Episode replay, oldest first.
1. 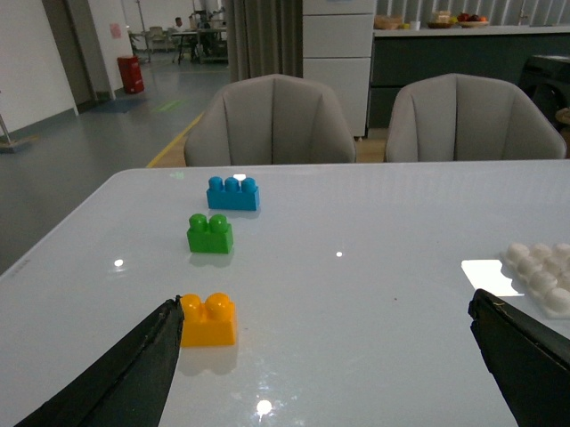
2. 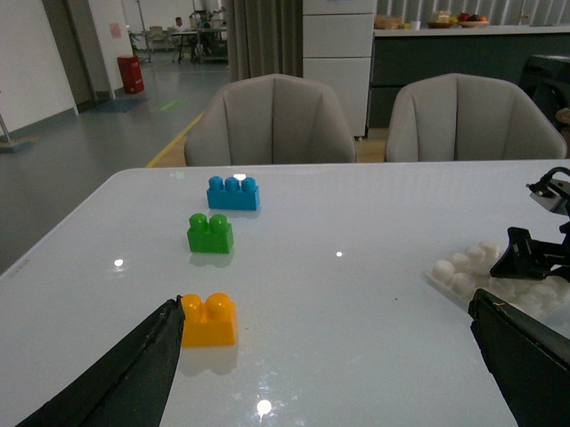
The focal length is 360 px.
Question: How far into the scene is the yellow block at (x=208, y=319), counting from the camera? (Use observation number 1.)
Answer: 38.4 centimetres

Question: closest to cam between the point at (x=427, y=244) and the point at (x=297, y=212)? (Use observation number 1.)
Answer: the point at (x=427, y=244)

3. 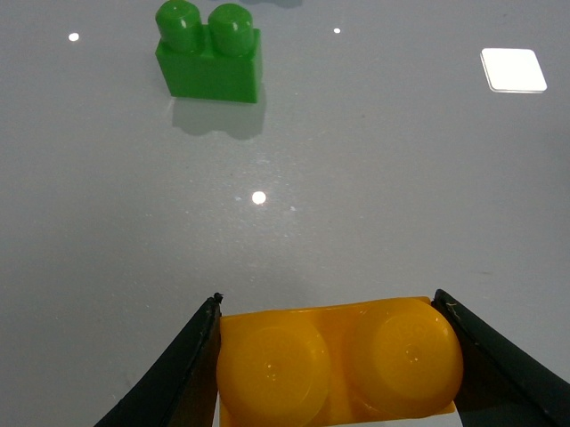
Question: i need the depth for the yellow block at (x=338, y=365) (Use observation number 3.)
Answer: 8.6 centimetres

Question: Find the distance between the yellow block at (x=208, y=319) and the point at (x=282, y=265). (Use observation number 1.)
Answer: 17.4 centimetres

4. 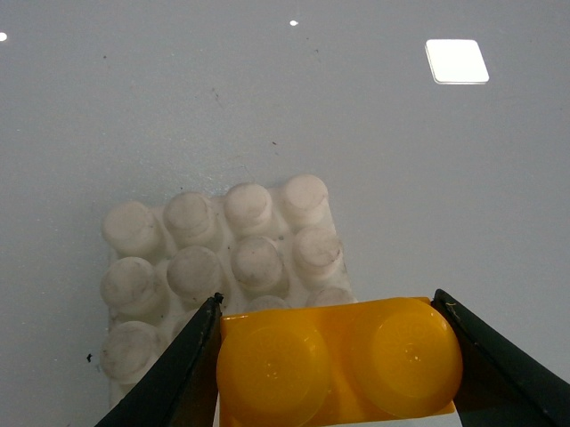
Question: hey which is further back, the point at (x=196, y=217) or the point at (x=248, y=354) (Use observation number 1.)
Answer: the point at (x=196, y=217)

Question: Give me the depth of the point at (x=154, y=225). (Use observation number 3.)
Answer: 21.8 centimetres

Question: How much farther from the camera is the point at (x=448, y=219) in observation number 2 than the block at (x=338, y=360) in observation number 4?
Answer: 55.8 centimetres

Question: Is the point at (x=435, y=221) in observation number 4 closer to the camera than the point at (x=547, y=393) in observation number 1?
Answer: no

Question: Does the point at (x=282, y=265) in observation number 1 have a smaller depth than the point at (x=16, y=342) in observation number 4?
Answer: no

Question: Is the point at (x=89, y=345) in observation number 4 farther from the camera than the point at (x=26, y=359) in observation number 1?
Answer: no

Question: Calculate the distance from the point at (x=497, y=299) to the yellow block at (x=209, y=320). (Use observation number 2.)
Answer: 33.6 centimetres

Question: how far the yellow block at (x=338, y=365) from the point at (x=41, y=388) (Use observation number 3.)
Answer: 17.3 centimetres

